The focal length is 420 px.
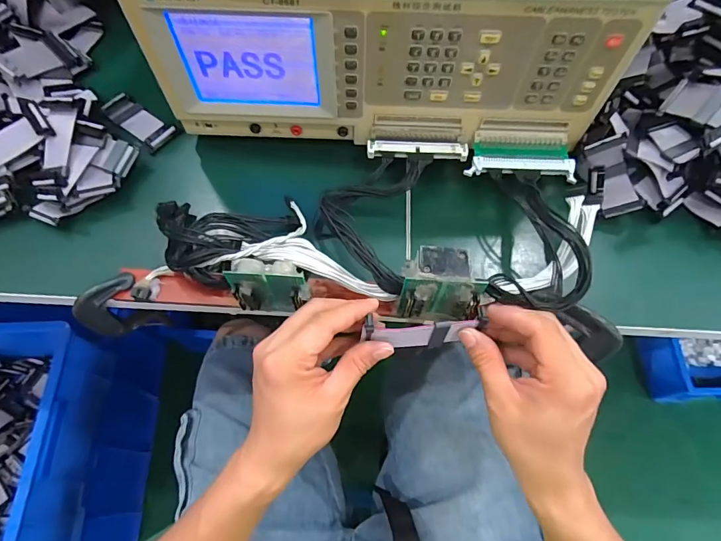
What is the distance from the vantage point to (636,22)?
1.091 ft

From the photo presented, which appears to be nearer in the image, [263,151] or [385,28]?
[385,28]

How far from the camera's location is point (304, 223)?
1.340 feet

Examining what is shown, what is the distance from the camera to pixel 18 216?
418 millimetres

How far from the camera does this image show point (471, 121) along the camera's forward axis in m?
0.428

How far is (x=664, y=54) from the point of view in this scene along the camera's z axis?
44.0 cm

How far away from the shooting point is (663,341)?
106.1 centimetres

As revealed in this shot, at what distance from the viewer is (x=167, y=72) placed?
1.251 feet

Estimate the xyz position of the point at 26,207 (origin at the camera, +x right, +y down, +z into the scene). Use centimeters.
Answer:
(-32.8, -6.2, 41.5)

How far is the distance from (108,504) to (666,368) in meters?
1.279

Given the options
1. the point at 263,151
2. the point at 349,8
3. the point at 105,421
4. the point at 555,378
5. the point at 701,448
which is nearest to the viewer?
the point at 555,378

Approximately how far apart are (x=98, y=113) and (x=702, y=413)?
1380mm

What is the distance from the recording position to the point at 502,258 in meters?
0.417

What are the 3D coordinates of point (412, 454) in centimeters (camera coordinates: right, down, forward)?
(6.0, 21.1, 48.4)

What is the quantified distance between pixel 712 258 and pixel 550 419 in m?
0.302

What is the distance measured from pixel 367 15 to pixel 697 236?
1.289ft

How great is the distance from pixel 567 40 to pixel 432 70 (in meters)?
0.109

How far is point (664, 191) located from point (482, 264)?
20.3 cm

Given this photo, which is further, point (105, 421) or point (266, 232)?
point (105, 421)

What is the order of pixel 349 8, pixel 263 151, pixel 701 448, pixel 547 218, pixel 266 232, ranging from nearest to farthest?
pixel 349 8, pixel 547 218, pixel 266 232, pixel 263 151, pixel 701 448

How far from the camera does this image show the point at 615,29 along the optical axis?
339mm

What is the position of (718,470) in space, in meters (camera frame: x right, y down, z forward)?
(0.878, 0.490, 1.037)

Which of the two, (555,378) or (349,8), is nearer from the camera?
(555,378)
